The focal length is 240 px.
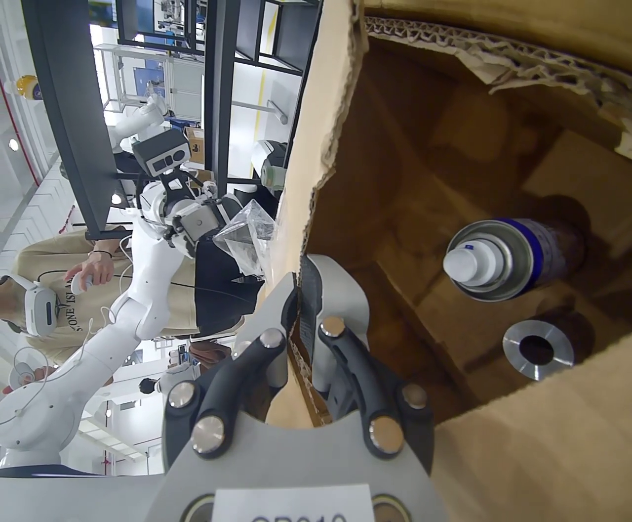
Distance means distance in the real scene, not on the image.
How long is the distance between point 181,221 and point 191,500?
1.170ft

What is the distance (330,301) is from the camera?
8.9cm

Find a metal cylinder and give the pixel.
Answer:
(538,350)

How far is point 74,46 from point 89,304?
2.342 ft

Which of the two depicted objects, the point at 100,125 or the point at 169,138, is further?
the point at 100,125

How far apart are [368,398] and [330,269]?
4.9 cm

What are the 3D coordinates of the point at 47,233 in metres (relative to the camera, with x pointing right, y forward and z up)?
(-4.091, 3.514, 0.399)

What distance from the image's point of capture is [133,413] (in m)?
4.185

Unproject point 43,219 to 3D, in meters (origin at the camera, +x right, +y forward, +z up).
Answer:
(-4.151, 3.492, 0.624)

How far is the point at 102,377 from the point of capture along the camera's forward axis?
1.582ft

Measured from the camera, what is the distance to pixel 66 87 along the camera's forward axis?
17.31 inches

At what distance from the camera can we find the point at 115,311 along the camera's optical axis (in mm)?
537

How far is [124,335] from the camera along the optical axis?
0.531 meters

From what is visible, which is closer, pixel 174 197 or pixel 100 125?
pixel 174 197

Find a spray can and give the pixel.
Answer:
(498,267)

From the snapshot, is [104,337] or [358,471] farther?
[104,337]

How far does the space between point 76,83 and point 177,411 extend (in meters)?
0.773

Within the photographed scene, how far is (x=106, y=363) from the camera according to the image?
0.492 m

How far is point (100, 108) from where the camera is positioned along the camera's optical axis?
2.074ft
